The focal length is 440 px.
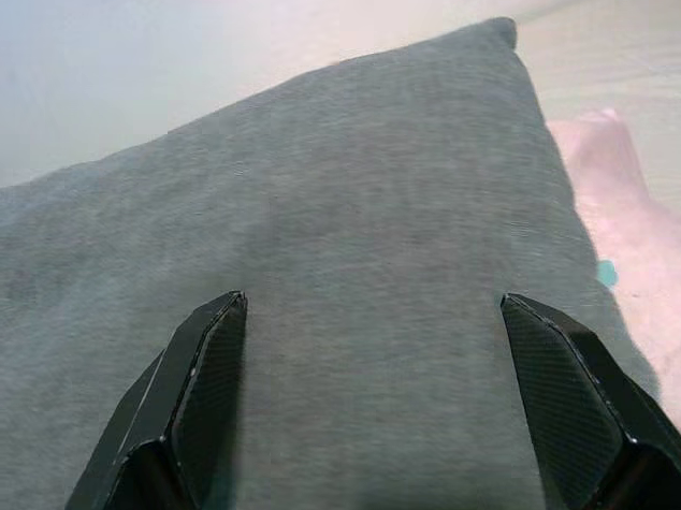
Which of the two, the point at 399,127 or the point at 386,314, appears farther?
the point at 399,127

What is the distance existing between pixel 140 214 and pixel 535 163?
0.125 metres

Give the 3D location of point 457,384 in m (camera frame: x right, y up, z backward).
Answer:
(0.026, -0.028, -0.096)

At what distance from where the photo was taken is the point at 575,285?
0.111m

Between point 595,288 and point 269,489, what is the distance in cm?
9.2

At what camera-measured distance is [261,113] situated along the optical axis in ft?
0.527

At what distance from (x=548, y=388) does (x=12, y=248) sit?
0.165m

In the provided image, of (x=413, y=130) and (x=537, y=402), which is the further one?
(x=413, y=130)

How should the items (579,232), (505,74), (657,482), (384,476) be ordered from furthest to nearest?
(505,74), (579,232), (384,476), (657,482)

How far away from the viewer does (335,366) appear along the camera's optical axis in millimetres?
101

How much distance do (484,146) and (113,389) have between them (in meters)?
0.121

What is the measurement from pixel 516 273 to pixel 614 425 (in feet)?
0.162

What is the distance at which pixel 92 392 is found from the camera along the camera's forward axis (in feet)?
0.340

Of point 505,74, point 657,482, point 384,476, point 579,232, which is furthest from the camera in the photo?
point 505,74

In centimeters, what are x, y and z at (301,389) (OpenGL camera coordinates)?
(-0.9, -3.1, -10.0)

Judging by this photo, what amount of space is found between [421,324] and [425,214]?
0.033 meters

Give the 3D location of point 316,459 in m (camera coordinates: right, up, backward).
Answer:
(-0.005, -0.042, -0.091)

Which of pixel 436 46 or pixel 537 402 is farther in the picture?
pixel 436 46

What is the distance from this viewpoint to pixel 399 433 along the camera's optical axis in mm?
91

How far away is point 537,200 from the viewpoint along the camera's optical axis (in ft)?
0.406

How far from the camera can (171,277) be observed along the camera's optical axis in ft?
0.399

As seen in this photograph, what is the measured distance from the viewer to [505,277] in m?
0.111

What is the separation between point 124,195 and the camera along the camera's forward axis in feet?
0.489
